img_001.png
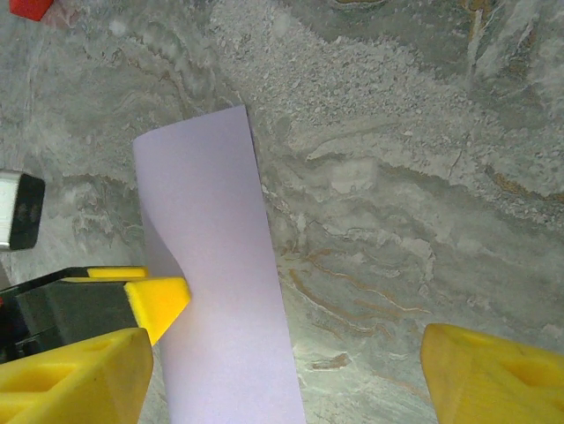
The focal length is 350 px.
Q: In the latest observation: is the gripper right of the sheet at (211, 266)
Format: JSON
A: {"estimate": true}
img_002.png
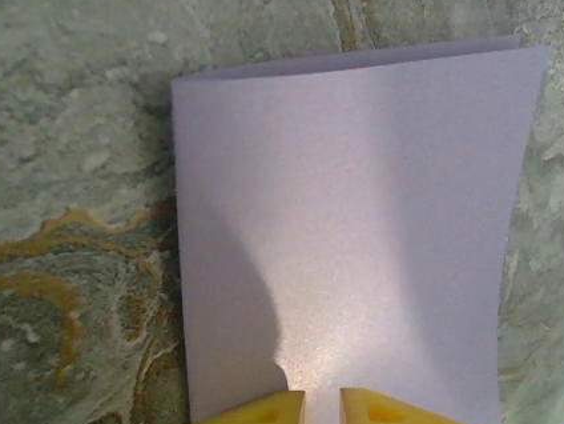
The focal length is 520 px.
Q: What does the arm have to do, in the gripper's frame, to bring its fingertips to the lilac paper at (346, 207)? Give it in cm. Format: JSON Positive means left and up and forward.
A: {"left_cm": -0.4, "up_cm": 3.4, "forward_cm": 1.5}
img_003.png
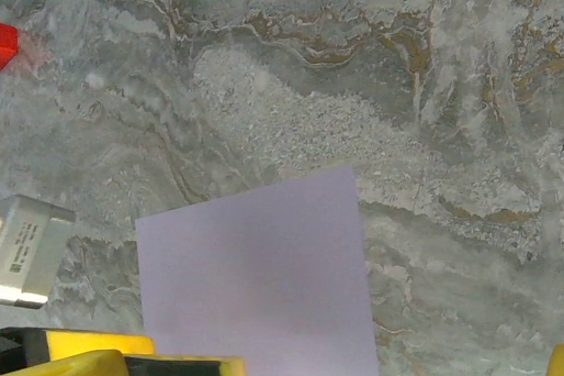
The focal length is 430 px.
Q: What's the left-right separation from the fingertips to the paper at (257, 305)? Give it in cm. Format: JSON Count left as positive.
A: {"left_cm": 4.5}
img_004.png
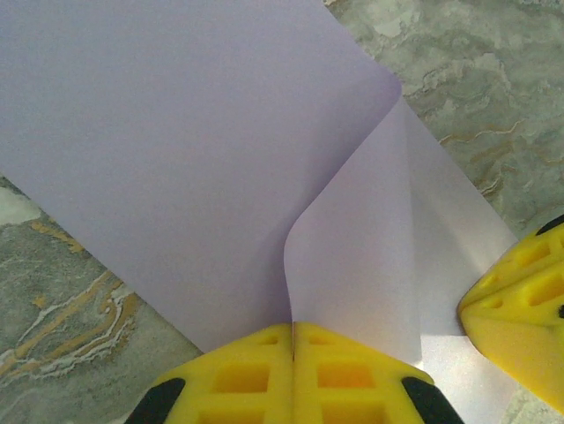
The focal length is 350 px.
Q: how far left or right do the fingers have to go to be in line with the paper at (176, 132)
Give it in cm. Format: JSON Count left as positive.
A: {"left_cm": 3.0}
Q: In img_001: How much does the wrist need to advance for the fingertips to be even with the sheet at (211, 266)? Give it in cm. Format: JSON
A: {"estimate_cm": 11.8}
